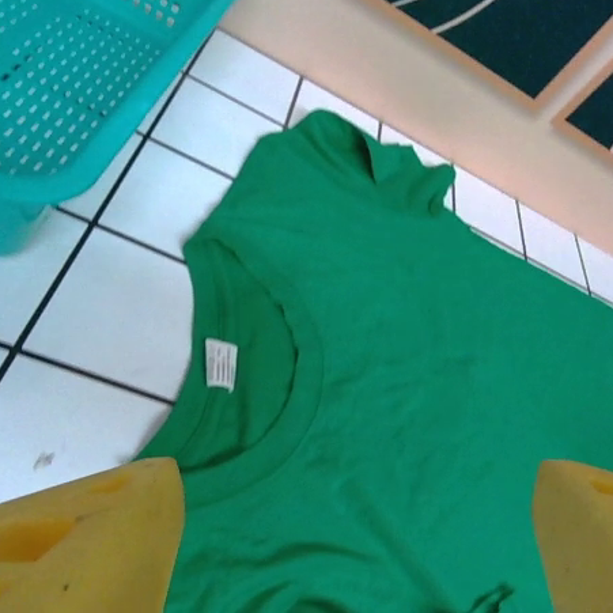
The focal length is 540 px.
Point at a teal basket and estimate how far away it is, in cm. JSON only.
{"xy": [48, 56], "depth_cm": 40.1}
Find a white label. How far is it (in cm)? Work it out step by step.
Position in the image: (220, 354)
Edge pixels: (221, 341), (221, 386)
Size in pixels = 386 − 341 = 45 px
Real size ≈ 3.0 cm
Depth = focal length × real size / size in pixels = 540 × 3.0 / 45 = 36.0 cm
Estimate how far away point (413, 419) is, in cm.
38.8
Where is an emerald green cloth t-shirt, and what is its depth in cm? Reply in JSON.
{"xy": [369, 422], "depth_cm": 36.7}
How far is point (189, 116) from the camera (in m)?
0.450
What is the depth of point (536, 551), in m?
0.379
